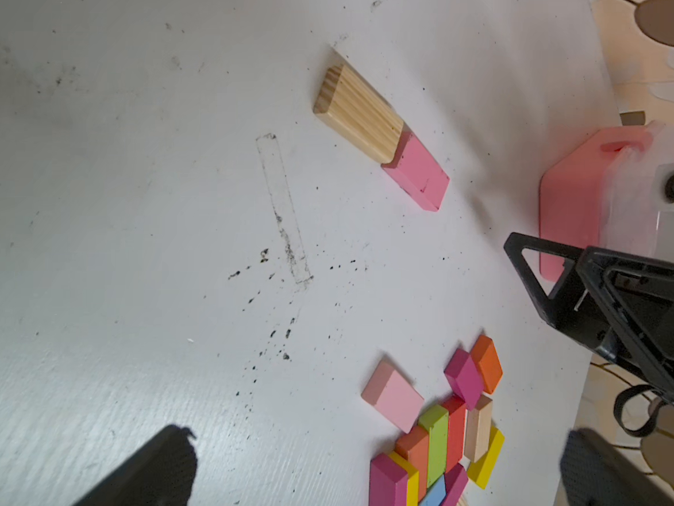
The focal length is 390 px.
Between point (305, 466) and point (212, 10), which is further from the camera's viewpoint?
point (305, 466)

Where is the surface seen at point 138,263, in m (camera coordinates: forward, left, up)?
(0.181, 0.086, -0.004)

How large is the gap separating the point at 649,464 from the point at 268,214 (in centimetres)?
86.9

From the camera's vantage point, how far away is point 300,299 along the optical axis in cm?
24.0

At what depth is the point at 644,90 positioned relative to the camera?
57.2 centimetres

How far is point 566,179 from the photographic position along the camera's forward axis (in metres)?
0.41

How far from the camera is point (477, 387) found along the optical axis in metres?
0.39

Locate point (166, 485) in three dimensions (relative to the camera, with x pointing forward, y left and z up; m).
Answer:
(0.092, 0.036, -0.047)

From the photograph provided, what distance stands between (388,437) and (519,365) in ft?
0.83

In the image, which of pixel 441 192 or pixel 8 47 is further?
pixel 441 192

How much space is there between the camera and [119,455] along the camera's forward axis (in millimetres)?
193

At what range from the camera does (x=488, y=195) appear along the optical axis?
365 millimetres

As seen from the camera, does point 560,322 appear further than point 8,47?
Yes

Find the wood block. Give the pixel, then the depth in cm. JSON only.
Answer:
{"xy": [358, 114], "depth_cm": 22.4}

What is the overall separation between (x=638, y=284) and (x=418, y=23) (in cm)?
21.7

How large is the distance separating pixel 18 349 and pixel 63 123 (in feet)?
0.27

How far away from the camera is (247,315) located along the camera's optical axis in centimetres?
22.0

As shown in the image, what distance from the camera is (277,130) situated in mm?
209
